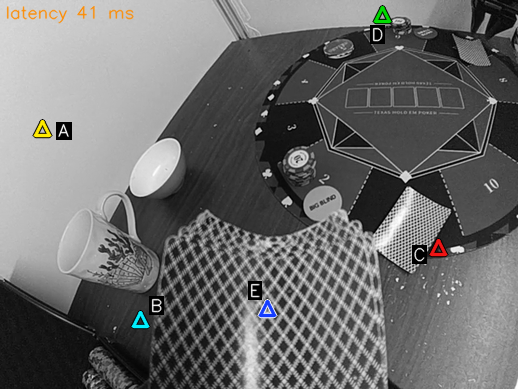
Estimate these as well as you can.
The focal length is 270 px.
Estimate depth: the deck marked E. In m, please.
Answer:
0.058m
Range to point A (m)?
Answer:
0.370m
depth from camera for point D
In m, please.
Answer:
0.466m
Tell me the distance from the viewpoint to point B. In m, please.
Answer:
0.362m
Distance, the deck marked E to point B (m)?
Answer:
0.394m
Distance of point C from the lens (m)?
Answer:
0.248m
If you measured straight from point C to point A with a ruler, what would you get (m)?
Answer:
0.633m
